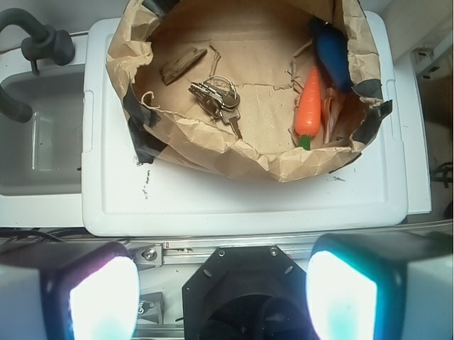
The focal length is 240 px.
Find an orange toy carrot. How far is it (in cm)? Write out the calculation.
Pixel: (310, 107)
Opposite edges: (298, 107), (321, 108)
Size in pixels = sqrt((321 - 298)**2 + (108 - 107)**2) = 23 px
Actual size ~ 2.6 cm
Distance from the camera = focal length * actual size / size in pixels = 240 * 2.6 / 23 = 27.1 cm
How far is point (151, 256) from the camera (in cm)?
28.4
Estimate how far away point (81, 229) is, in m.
0.294
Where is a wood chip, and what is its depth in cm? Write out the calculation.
Pixel: (183, 65)
Opposite edges: (161, 79), (201, 47)
Size in pixels = sqrt((201 - 161)**2 + (79 - 47)**2) = 51 px
Actual size ~ 6.8 cm
Distance from the camera = focal length * actual size / size in pixels = 240 * 6.8 / 51 = 32.0 cm
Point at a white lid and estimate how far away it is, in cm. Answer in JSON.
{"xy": [249, 205], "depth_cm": 28.7}
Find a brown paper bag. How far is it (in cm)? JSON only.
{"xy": [213, 146], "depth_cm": 18.7}
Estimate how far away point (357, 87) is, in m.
0.197
